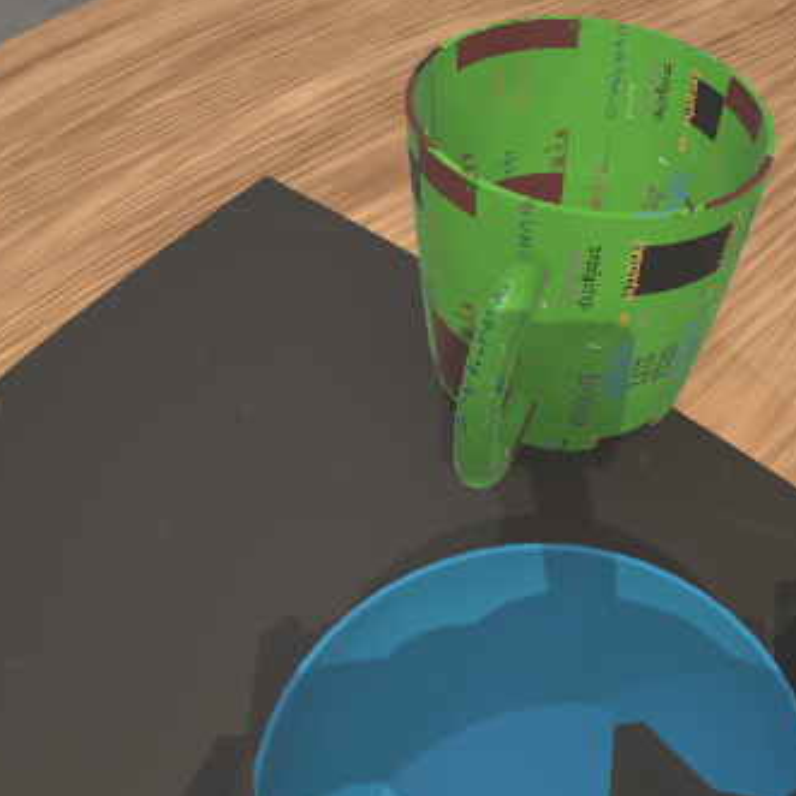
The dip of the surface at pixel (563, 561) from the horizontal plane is 82°.
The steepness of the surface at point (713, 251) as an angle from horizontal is 89°.
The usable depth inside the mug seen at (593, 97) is 3.7 in.
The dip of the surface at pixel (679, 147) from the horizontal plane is 88°.
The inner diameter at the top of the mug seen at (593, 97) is 3.8 in.
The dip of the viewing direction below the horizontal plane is 53°.
